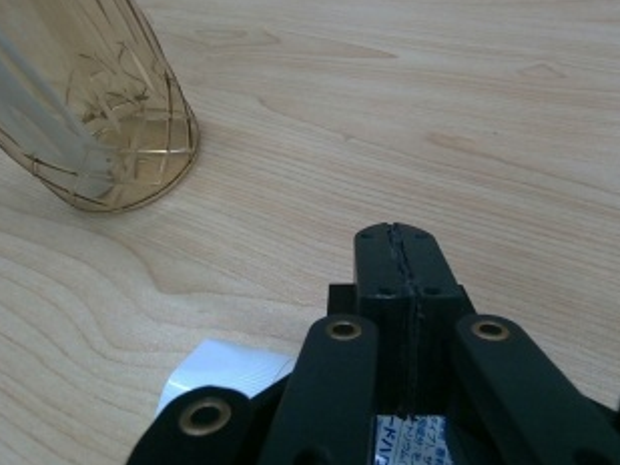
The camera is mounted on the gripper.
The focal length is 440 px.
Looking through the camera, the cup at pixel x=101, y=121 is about 17 centimetres away.
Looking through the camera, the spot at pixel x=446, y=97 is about 20 centimetres away.
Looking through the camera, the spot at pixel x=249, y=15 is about 28 centimetres away.
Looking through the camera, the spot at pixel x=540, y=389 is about 5 centimetres away.
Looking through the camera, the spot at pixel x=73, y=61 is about 15 centimetres away.
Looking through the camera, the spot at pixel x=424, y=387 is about 8 centimetres away.
